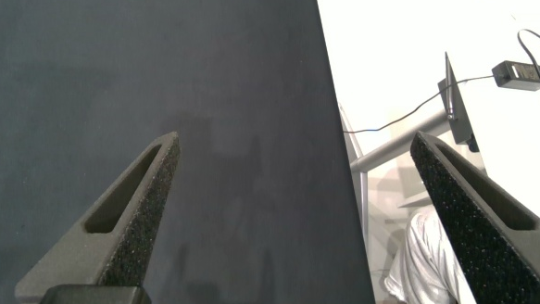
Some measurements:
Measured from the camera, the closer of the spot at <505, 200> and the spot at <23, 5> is the spot at <505, 200>.
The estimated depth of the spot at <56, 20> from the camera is forty-one centimetres.
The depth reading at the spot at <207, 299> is thirty-five centimetres.
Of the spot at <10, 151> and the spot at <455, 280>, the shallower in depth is the spot at <10, 151>.
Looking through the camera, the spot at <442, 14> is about seventy-two centimetres away.
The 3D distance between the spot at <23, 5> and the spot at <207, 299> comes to forty-six centimetres.
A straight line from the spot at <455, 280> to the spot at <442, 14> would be sixty-five centimetres long.
